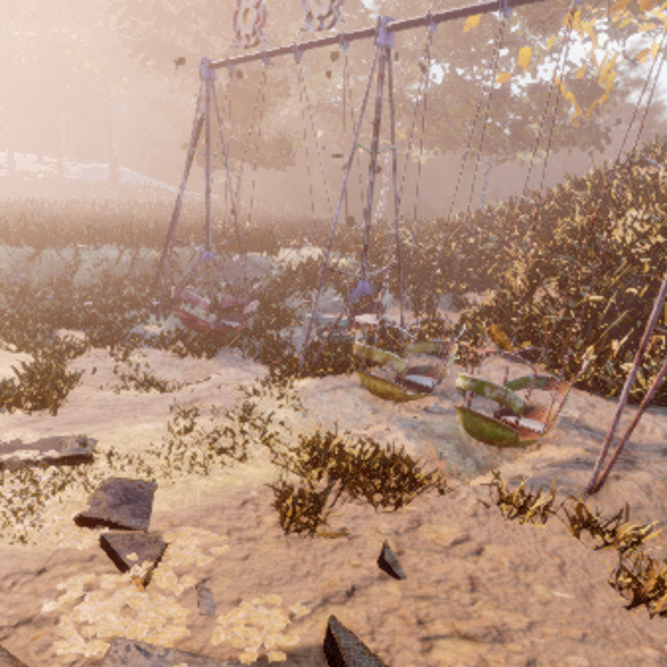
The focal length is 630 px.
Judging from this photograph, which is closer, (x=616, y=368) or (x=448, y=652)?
(x=448, y=652)

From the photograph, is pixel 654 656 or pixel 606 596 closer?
pixel 654 656

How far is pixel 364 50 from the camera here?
62.8 meters

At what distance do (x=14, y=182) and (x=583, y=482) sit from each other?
82.4 metres

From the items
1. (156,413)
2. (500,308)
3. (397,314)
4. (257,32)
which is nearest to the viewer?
(156,413)

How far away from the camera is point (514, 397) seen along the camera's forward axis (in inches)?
351

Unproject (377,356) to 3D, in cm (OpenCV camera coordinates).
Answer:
(72, 45, 1088)

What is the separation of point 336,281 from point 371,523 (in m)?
17.1

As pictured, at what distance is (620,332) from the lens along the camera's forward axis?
49.7 feet

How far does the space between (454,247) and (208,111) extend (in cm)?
1255

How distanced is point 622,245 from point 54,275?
17.3m

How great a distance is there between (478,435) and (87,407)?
6103 millimetres

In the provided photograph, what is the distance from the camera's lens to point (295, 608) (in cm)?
516

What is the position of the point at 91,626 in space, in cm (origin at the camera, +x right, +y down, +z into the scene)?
(-198, 240, 470)

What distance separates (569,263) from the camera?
1627 cm

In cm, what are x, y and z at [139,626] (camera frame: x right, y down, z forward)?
(-160, 241, 476)

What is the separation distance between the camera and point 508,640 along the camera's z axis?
508cm

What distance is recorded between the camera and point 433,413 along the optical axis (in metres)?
12.1

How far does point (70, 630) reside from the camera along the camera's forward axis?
4.61 metres

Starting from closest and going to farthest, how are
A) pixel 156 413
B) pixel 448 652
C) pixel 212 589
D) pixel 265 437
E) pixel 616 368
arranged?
pixel 448 652, pixel 212 589, pixel 265 437, pixel 156 413, pixel 616 368

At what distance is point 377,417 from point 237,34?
9.64 m

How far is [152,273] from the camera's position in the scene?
2410 cm

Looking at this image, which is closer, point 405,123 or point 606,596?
point 606,596
